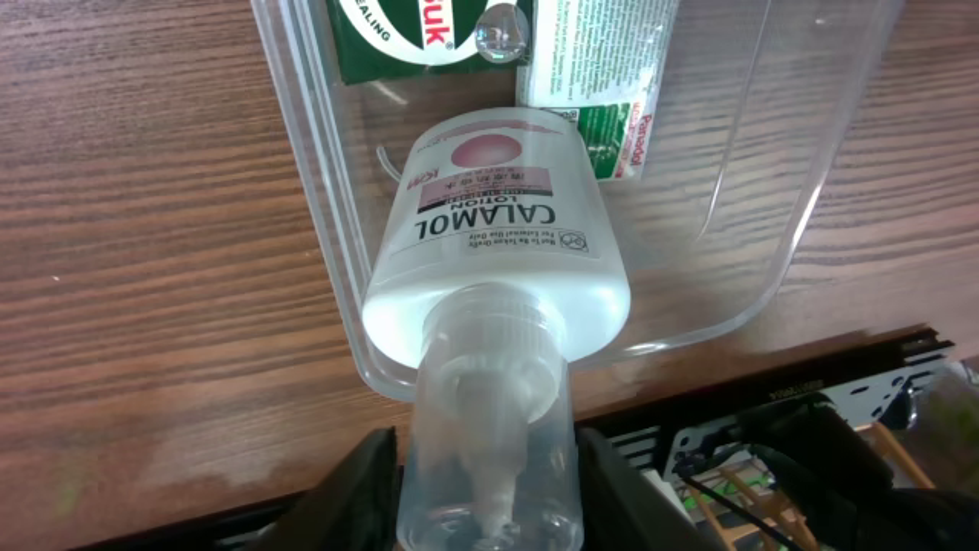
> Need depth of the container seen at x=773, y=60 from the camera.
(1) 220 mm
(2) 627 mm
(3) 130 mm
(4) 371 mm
(1) 220 mm
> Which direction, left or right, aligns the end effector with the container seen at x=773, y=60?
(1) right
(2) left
(1) right
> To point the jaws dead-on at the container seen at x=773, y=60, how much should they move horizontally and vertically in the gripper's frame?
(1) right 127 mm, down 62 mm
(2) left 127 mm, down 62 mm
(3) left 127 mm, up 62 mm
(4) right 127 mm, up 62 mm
(4) right 127 mm, up 62 mm
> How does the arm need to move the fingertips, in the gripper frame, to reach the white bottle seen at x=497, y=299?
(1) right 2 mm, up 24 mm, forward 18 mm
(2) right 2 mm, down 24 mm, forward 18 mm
(1) right 2 mm, up 24 mm, forward 18 mm
